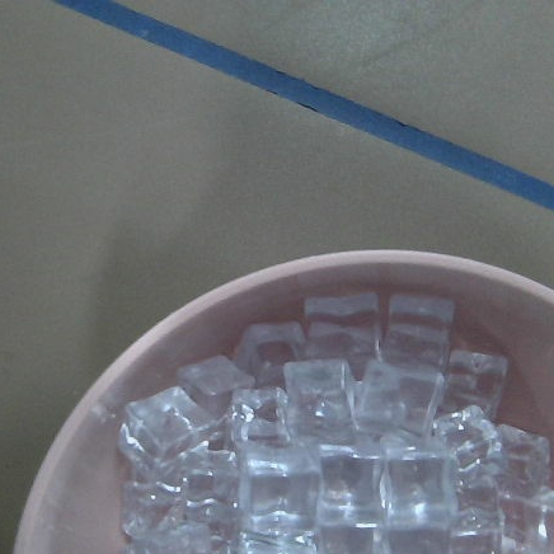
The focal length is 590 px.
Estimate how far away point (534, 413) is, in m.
0.206
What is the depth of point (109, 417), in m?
0.187
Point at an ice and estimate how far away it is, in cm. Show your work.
Location: (320, 386)
Edge pixels: (318, 360), (318, 440)
Apparent size = 440 − 360 = 80 px
Actual size ≈ 2.6 cm
Distance from the camera = focal length × actual size ÷ apparent size = 590 × 2.6 ÷ 80 = 19.2 cm
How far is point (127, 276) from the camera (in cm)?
25.6
